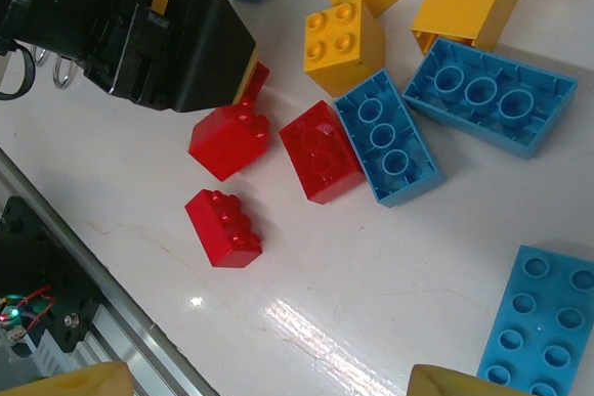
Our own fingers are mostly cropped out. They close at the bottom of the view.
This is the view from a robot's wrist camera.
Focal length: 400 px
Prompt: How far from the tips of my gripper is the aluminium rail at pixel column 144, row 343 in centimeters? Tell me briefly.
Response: Something like 25.3 cm.

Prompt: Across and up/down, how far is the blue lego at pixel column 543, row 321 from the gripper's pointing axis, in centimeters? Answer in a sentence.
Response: You'd move 11.2 cm right and 3.1 cm down.

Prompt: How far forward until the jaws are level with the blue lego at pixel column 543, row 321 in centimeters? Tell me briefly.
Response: Something like 6.2 cm.

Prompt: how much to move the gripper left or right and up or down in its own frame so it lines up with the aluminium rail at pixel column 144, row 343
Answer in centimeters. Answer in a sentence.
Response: It's 9.9 cm left and 14.7 cm down.

